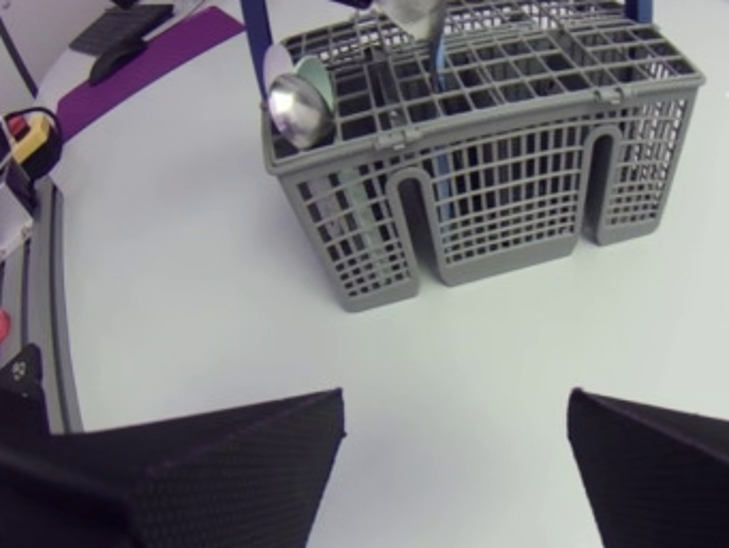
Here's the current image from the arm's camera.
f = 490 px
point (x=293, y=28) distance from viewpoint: 617 millimeters
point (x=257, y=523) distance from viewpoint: 76 millimeters
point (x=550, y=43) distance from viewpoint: 222 millimeters
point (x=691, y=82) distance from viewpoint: 180 millimeters
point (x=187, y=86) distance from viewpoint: 585 millimeters
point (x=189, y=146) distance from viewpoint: 478 millimeters
